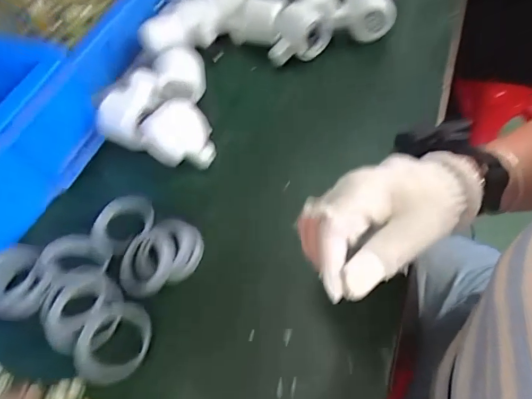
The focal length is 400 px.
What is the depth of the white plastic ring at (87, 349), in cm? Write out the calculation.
Edges: (113, 302), (113, 383)
Actual size ≈ 7.3 cm
Size in pixels = 383 - 302 = 81 px
Depth = focal length × actual size / size in pixels = 400 × 7.3 / 81 = 36.0 cm
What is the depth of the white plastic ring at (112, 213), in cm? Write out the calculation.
Edges: (95, 245), (147, 199)
Actual size ≈ 7.3 cm
Size in pixels = √((147 - 95)² + (245 - 199)²) = 69 px
Depth = focal length × actual size / size in pixels = 400 × 7.3 / 69 = 42.3 cm
